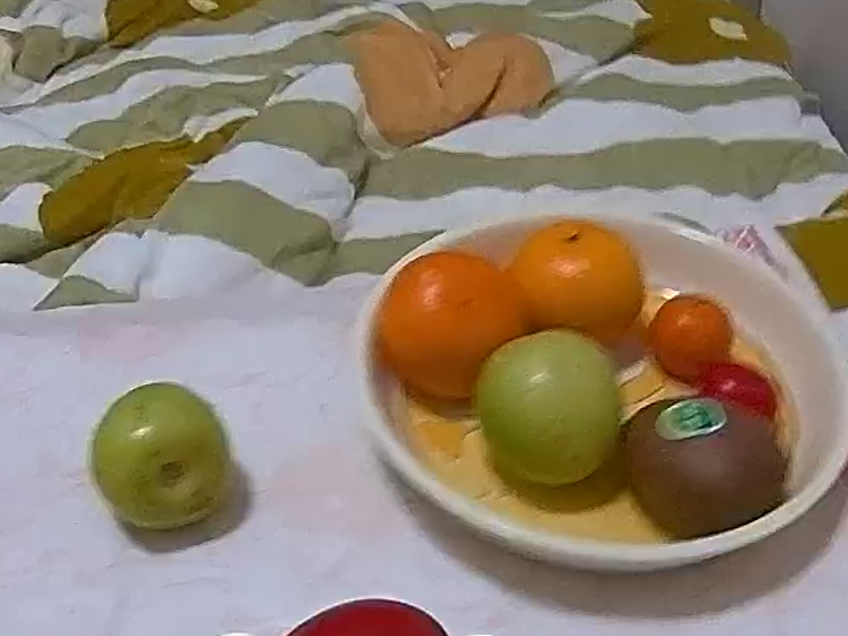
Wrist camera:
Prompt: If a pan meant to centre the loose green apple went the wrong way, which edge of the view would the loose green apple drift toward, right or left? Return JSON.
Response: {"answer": "left"}

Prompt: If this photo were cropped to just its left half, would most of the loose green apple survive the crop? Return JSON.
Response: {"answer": "yes"}

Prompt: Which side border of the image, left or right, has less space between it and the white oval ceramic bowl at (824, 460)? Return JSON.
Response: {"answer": "right"}

